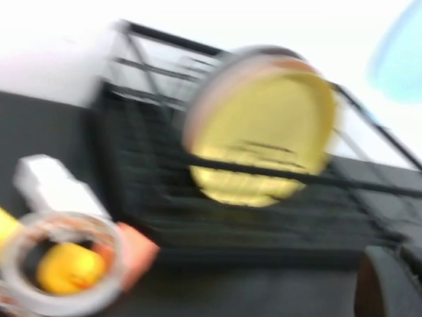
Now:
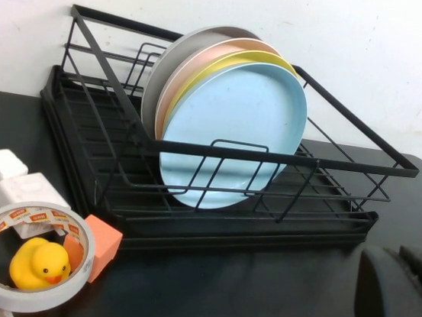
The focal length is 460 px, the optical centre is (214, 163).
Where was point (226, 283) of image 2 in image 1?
[254, 299]
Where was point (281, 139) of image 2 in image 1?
[313, 155]
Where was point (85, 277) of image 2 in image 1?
[119, 286]
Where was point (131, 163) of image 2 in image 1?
[164, 173]
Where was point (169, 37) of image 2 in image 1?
[206, 51]
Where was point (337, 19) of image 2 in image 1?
[375, 38]
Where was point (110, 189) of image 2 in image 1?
[143, 199]
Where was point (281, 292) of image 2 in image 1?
[309, 312]
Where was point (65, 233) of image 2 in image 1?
[100, 241]
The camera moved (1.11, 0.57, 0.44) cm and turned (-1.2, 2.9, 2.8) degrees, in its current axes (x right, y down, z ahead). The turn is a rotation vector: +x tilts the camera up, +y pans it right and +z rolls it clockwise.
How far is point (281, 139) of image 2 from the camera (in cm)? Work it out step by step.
Same point in image 1: (313, 155)
Lens distortion: small
With the camera's turn undone = (313, 155) rotated by (1.2, -2.9, -2.8) degrees = (288, 141)
Shift in x = 288 − 281 = 7 px, too small to triangulate
Depth by eye ≈ 60.2 cm
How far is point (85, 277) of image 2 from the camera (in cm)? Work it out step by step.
Same point in image 1: (119, 286)
Lens distortion: small
With the camera's turn undone = (119, 286) rotated by (1.2, -2.9, -2.8) degrees = (101, 282)
Shift in x = 101 − 85 = 16 px
Pixels from centre = 101 − 214 = -113 px
Depth = (focal length × move right − pixels from centre × move ahead) ÷ shift = (460 × 1.11 − (-113) × 0.44) ÷ 16 = (510.6 − (-49.72)) ÷ 16 = 560.32 ÷ 16 = 35.0 cm
